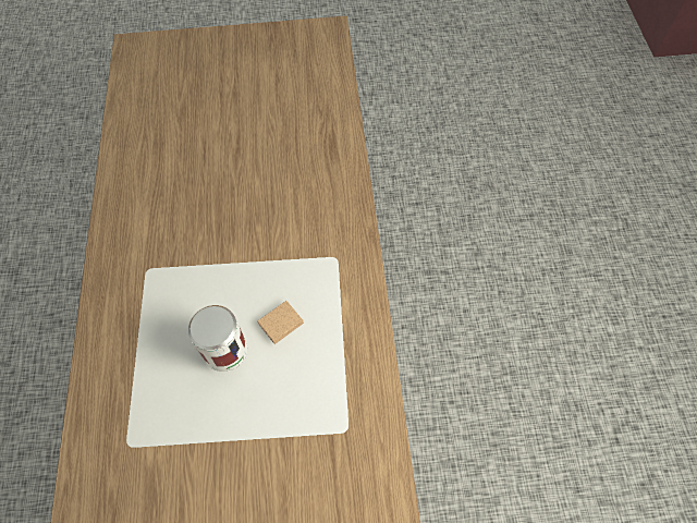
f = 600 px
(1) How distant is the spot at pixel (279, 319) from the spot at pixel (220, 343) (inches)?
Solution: 5.6 inches
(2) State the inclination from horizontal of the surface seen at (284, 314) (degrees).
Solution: 0 degrees
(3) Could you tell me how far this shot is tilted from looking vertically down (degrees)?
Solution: 29 degrees
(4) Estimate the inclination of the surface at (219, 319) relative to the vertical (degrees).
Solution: 90 degrees
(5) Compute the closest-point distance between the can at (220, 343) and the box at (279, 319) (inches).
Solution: 1.3 inches
